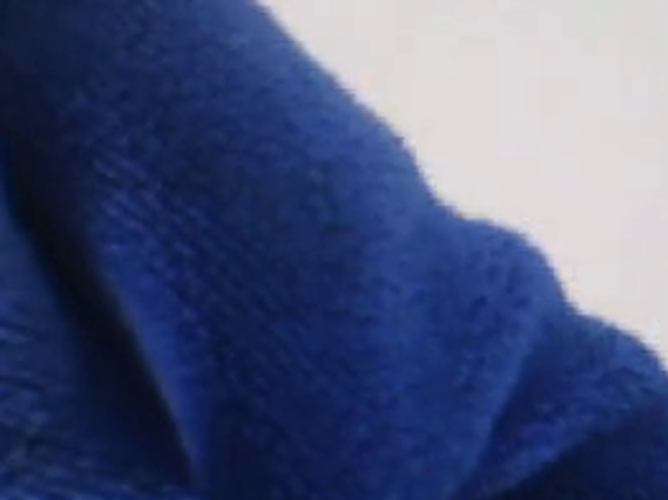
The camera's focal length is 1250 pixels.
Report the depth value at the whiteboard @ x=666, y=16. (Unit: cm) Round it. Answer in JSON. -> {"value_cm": 29}
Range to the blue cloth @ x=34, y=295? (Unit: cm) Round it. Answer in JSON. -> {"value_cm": 9}
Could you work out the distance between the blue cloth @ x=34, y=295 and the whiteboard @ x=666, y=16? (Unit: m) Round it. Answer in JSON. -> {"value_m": 0.23}
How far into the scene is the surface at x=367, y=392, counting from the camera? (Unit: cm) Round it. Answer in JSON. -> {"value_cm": 9}
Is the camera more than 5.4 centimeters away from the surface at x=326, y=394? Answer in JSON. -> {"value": true}
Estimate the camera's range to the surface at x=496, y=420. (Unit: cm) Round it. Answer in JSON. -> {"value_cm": 10}
